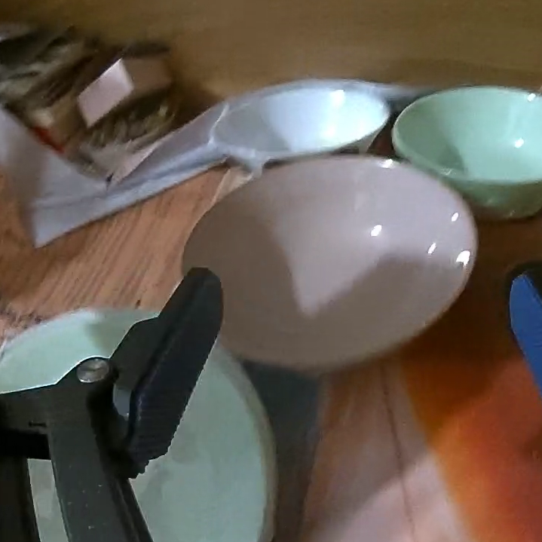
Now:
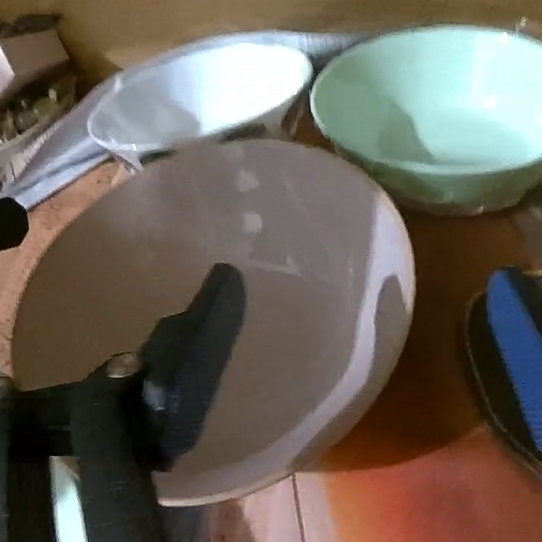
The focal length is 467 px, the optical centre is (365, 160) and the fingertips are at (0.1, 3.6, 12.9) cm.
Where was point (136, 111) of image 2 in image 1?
[244, 130]
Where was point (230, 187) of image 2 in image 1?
[339, 188]
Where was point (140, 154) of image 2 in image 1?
[264, 161]
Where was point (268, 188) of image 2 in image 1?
[369, 190]
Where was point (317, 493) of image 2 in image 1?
[398, 376]
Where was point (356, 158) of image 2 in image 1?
[431, 170]
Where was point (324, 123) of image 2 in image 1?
[403, 147]
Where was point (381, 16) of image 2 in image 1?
[440, 76]
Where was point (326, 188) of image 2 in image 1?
[412, 190]
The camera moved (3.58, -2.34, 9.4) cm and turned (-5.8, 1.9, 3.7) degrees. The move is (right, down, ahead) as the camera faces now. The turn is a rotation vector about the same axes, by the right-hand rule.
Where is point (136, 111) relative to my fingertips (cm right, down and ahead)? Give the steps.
Same point in image 1: (244, 130)
Lens distortion: too large to triangulate
Estimated depth ≈ 30.8 cm
Right of the camera ≈ -16.6 cm
Down from the camera ≈ -3.6 cm
From the fingertips = (right, down, depth) − fingertips = (-16.6, -3.6, 30.8) − (0.1, 3.6, 12.9) = (-16.7, -7.2, 17.9) cm
Is that point where the fingertips would close? no
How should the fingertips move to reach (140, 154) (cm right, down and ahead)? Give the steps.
Same point in image 1: (264, 161)
Lens distortion: too large to triangulate
Estimated depth ≈ 21.9 cm
Right of the camera ≈ -11.5 cm
Down from the camera ≈ -0.3 cm
From the fingertips = (right, down, depth) − fingertips = (-11.5, -0.3, 21.9) − (0.1, 3.6, 12.9) = (-11.6, -3.9, 9.0) cm
Is that point where the fingertips would close? no
